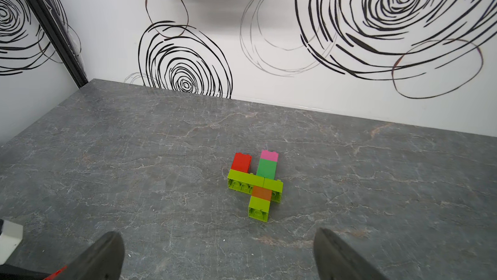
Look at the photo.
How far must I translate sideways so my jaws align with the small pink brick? Right by 100 mm.
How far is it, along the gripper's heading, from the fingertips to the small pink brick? 263 mm.
